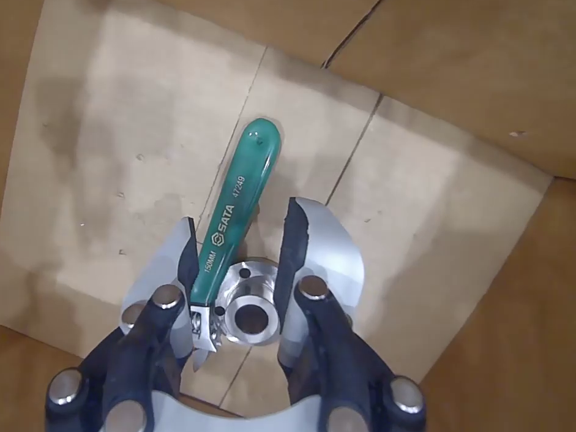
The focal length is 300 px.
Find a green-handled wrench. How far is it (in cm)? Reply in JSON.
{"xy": [258, 147], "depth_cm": 14.7}
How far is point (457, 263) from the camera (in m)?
0.163
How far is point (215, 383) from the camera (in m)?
0.195
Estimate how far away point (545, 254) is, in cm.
13.3
